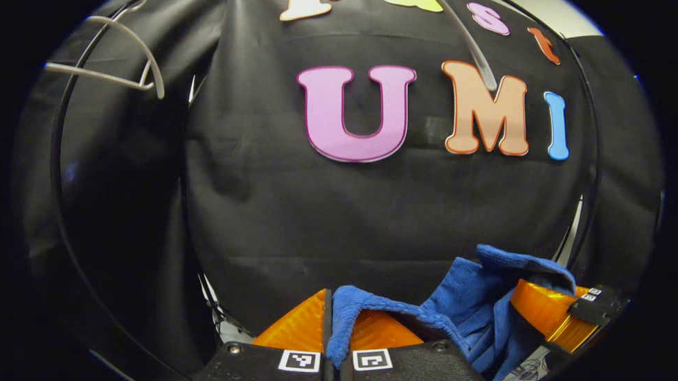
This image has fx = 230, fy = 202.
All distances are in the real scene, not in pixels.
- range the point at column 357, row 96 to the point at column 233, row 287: 72.1 cm
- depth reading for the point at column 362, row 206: 54.8 cm
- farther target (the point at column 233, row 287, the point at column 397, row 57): The point at column 233, row 287
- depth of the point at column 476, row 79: 45.2 cm
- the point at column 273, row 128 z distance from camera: 51.7 cm
